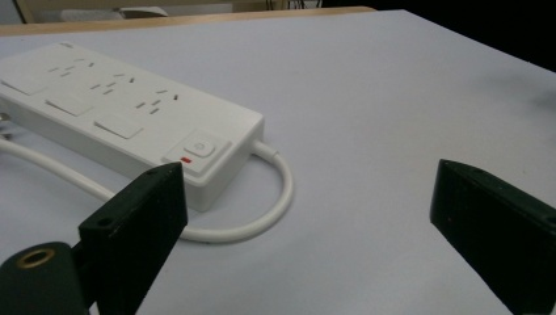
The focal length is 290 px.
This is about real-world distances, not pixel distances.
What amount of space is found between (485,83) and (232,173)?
0.39 metres

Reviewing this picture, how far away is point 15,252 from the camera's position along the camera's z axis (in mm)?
146

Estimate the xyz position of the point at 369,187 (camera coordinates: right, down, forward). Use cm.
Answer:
(6.9, 2.2, 21.5)

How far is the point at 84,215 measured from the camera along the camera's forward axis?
0.17 m

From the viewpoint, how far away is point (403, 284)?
0.528 ft

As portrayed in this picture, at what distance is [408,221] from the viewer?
195mm

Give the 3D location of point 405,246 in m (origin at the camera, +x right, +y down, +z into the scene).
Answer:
(0.081, 0.056, 0.180)

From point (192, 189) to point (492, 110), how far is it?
355 mm

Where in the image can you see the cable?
[287, 193]

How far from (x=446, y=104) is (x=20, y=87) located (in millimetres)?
403

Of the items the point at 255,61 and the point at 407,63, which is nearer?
the point at 255,61

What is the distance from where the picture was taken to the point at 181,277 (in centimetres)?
14.8

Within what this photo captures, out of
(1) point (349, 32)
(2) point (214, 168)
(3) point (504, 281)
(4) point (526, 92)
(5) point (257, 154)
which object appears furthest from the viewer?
(1) point (349, 32)

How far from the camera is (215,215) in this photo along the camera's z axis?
0.18 meters

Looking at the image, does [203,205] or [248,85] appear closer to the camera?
[203,205]

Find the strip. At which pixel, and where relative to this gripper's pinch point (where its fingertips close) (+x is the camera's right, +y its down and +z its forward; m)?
(119, 110), offset (-0.122, -0.041, 0.088)

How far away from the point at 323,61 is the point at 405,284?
29.2cm

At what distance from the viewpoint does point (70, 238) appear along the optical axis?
0.16 meters

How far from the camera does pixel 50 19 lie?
1430 mm
